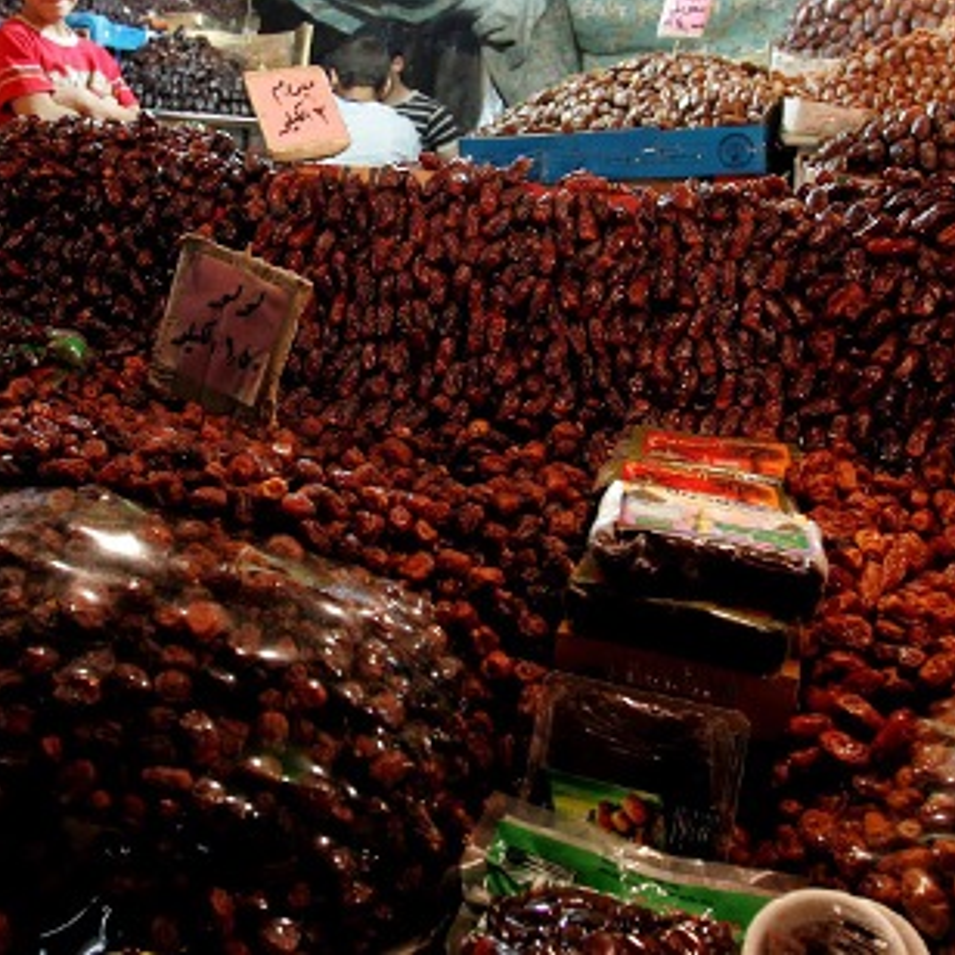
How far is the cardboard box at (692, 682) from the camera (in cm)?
168.3
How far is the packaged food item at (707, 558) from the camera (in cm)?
167.5
